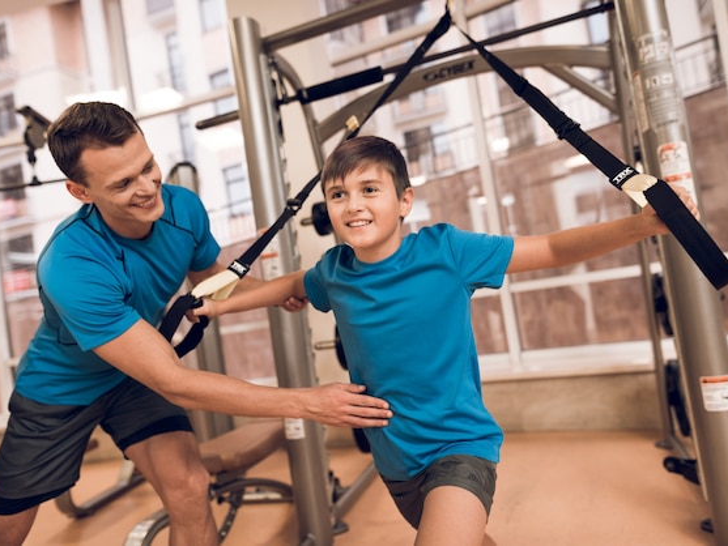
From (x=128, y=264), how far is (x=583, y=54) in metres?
1.86

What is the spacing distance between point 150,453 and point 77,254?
0.60 meters

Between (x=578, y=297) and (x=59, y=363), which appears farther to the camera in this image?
(x=578, y=297)

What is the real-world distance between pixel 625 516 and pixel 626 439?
0.92 meters

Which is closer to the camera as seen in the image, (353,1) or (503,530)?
(503,530)

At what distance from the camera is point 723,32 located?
9.69 ft

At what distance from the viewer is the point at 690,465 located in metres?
2.05

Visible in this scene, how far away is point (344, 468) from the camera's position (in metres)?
3.08

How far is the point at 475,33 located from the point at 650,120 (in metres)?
2.53

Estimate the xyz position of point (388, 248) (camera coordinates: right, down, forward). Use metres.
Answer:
(0.06, -0.06, 1.31)

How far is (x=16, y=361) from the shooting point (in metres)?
4.48

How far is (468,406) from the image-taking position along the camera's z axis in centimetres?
122

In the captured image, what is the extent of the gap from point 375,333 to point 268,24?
2955 mm

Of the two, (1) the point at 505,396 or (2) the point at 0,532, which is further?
(1) the point at 505,396

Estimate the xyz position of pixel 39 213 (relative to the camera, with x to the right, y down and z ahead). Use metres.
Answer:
(-2.77, -0.51, 4.72)

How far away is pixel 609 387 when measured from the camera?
9.97 feet

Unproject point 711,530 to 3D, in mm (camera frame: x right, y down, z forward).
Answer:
(1116, 830, 1818)

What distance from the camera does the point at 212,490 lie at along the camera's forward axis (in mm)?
2294

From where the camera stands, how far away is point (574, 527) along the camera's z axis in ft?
6.62

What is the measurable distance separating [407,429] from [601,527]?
120 centimetres

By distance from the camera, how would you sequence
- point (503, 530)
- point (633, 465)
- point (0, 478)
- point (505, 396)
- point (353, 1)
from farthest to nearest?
point (353, 1) → point (505, 396) → point (633, 465) → point (503, 530) → point (0, 478)

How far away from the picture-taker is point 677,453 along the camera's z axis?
252cm

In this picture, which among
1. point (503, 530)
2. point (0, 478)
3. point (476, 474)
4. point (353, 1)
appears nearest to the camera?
point (476, 474)
